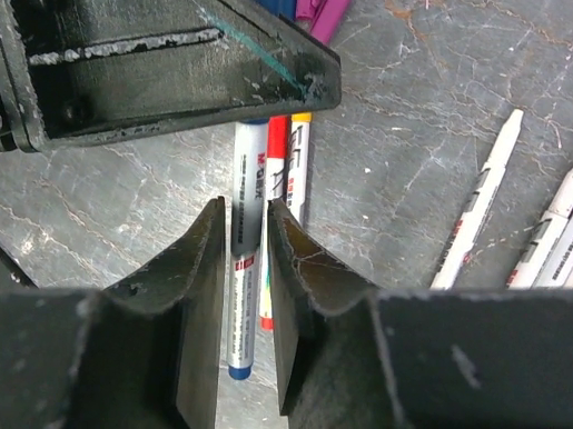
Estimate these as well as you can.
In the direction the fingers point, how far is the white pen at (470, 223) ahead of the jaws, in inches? 1.2
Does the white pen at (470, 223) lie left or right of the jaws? right
